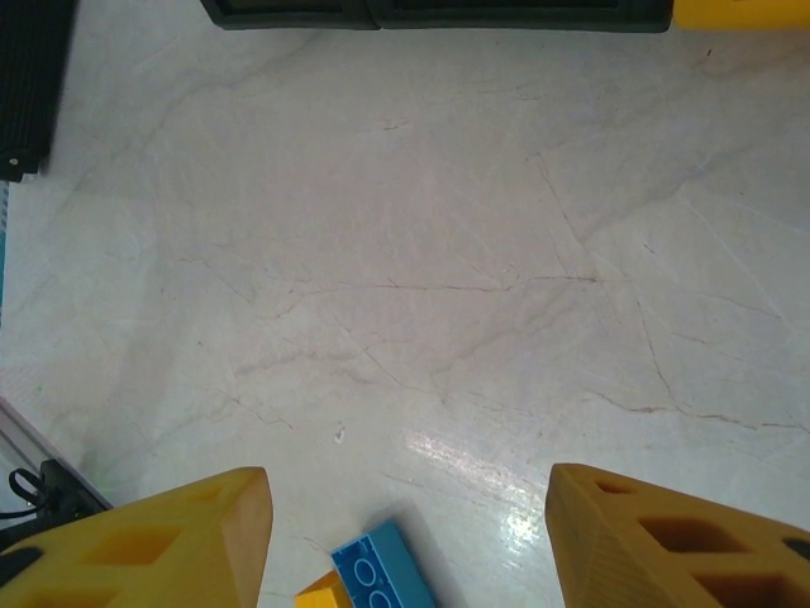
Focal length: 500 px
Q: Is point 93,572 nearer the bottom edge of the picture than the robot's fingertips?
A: Yes.
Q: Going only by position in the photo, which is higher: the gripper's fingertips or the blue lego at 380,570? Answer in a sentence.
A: In the photo, the gripper's fingertips appear higher than the blue lego at 380,570.
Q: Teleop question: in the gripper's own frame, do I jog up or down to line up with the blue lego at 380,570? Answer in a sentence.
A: The gripper should go down.
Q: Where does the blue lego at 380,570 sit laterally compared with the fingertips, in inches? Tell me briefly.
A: 0.4 inches left.
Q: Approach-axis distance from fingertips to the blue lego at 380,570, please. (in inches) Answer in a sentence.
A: It's 3.6 inches.
